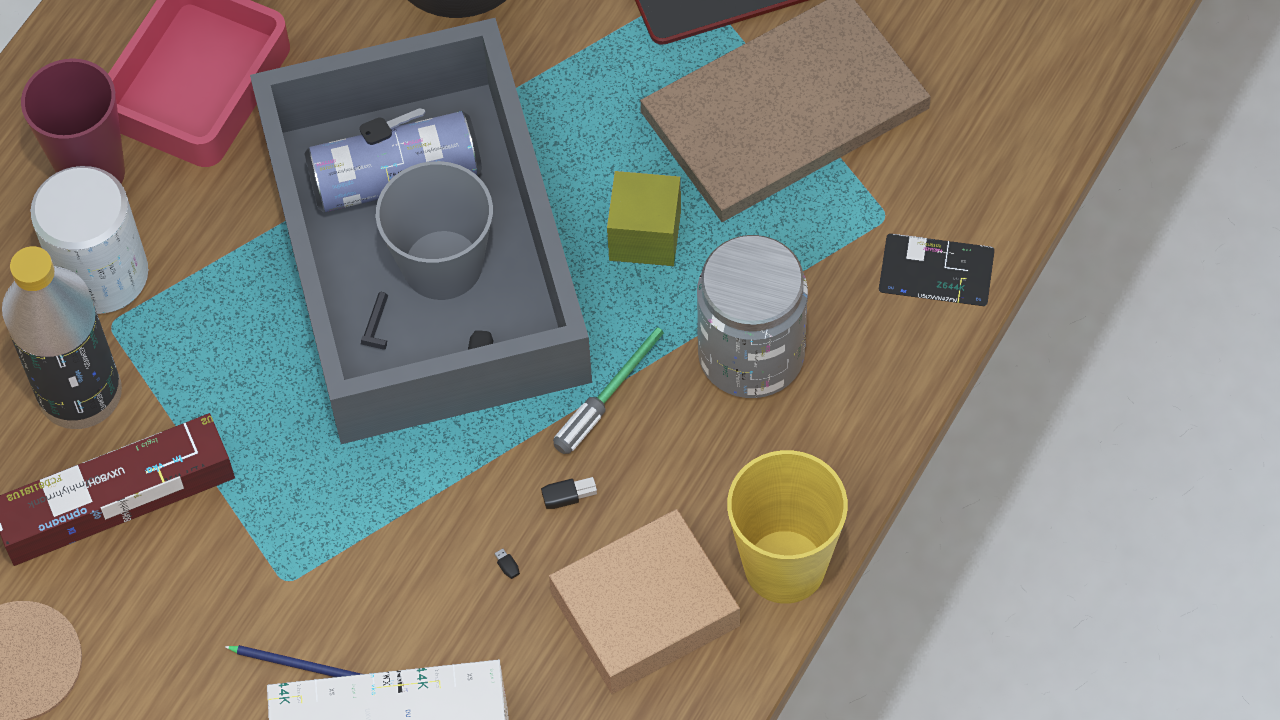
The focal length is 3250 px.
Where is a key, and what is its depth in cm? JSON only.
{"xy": [384, 128], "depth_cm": 256.9}
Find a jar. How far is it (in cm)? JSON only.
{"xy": [751, 316], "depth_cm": 240.9}
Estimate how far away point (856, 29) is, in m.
2.646
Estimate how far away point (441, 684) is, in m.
2.307
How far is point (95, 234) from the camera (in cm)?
246.9
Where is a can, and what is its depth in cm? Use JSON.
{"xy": [92, 234], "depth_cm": 246.9}
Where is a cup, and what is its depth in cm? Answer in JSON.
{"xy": [75, 116], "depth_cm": 259.5}
